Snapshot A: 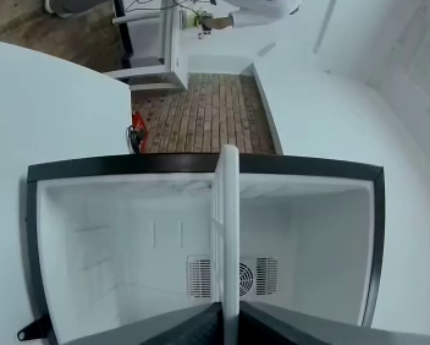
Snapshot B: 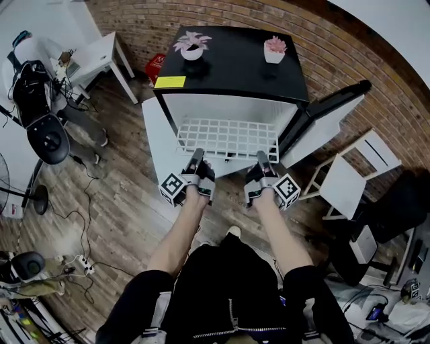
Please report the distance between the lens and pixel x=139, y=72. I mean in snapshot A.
The camera sees pixel x=139, y=72 at a depth of 48.7 in.

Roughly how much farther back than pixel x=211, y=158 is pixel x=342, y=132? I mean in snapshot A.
The difference in camera distance, pixel x=342, y=132 minus pixel x=211, y=158, is 43.7 in.

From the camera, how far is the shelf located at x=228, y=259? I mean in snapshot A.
Looking through the camera, the shelf located at x=228, y=259 is about 3.4 in away.

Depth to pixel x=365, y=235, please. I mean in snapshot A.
The image puts pixel x=365, y=235 at a depth of 7.1 in.

